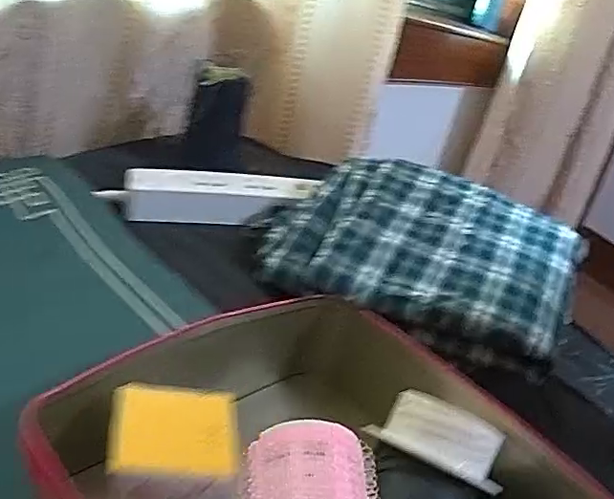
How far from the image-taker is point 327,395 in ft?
1.04

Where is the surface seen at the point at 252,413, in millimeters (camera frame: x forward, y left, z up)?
(295, 29, -84)

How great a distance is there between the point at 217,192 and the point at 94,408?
269mm

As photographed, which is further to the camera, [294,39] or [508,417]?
[294,39]

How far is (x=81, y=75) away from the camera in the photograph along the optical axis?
1.709 feet

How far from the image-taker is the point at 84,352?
0.31 metres

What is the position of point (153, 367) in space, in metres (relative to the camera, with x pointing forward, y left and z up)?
(0.245, 0.067, -0.049)

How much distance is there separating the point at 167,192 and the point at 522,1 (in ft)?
3.18

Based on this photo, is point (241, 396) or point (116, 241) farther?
point (116, 241)

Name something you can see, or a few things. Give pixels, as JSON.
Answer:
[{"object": "red tin", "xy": [76, 489]}]

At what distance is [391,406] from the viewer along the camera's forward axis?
29.6cm

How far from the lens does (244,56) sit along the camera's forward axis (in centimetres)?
64.1

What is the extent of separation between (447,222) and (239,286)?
0.501 ft

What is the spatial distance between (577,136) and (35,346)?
4.400 ft

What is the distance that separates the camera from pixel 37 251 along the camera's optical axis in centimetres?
38.7

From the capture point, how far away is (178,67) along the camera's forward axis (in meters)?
0.59

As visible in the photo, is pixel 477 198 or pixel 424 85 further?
pixel 424 85

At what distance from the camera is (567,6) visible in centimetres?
101.8
